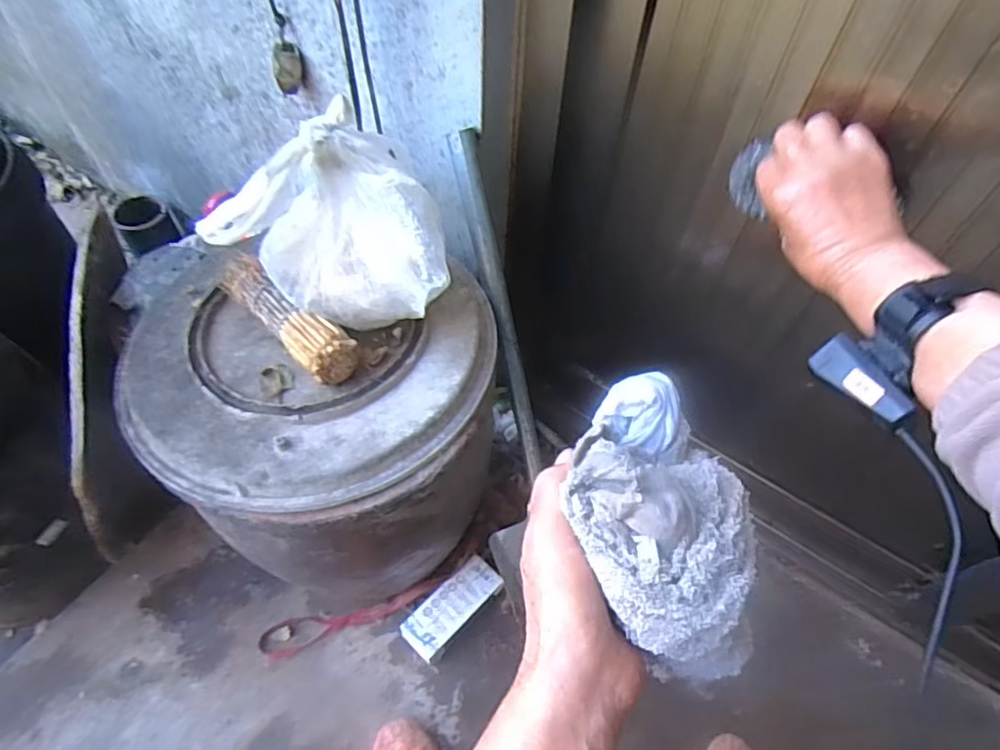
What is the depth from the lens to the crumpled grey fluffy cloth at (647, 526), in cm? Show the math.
Opposite edges: (606, 394), (739, 673)
Physical size across the view ≈ 14.6 cm
Apparent size = √((739 - 606)² + (673 - 394)²) = 309 px
Focal length ≈ 610 px
Distance from the camera = focal length · physical size / apparent size = 610 · 14.6 / 309 = 28.8 cm
